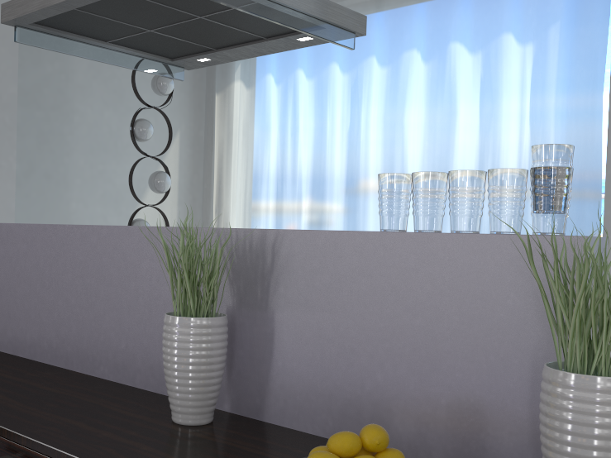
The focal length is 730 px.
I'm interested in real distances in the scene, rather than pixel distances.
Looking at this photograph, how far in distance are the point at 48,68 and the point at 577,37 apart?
3.45m

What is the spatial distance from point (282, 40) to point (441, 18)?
2.26 m

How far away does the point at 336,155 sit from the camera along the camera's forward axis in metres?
5.29

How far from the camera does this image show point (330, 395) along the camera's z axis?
1562 millimetres

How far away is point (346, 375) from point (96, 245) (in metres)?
0.95

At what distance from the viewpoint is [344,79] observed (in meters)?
5.22

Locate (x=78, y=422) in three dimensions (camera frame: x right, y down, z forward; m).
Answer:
(-0.51, 0.43, 1.60)

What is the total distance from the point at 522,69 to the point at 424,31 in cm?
74

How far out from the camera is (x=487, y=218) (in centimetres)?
454

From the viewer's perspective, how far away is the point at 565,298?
1.14 meters

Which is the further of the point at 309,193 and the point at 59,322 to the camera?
the point at 309,193

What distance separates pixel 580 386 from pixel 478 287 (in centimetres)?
33

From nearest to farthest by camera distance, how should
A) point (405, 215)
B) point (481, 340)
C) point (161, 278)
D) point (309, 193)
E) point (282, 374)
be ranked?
point (481, 340) → point (405, 215) → point (282, 374) → point (161, 278) → point (309, 193)

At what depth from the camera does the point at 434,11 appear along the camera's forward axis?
478 cm

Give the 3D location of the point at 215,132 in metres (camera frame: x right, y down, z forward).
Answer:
(-0.75, -0.79, 6.06)

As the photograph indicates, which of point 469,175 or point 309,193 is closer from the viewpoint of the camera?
point 469,175

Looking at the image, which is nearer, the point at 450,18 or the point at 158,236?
the point at 158,236

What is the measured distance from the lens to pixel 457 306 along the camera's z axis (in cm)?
138

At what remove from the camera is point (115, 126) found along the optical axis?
18.3ft

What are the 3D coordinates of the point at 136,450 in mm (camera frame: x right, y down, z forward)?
(-332, 435, 1403)

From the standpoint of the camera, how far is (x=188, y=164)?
20.2ft

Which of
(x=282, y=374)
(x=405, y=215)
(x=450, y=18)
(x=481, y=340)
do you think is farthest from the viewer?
(x=450, y=18)

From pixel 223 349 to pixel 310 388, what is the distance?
0.70 feet
